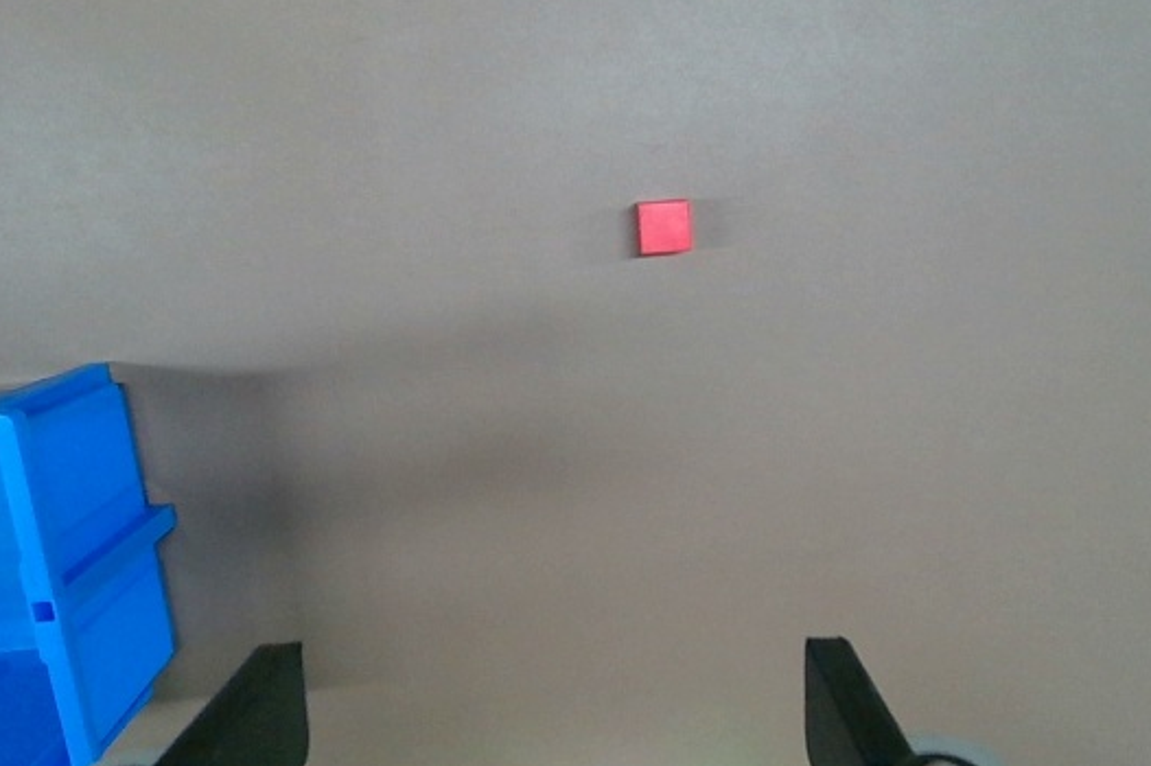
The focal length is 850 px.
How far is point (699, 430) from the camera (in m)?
0.648
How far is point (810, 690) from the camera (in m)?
0.147
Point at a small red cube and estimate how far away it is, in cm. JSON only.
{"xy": [664, 222], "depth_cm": 58.4}
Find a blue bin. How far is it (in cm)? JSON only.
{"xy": [42, 640], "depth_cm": 50.6}
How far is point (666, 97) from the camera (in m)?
0.599
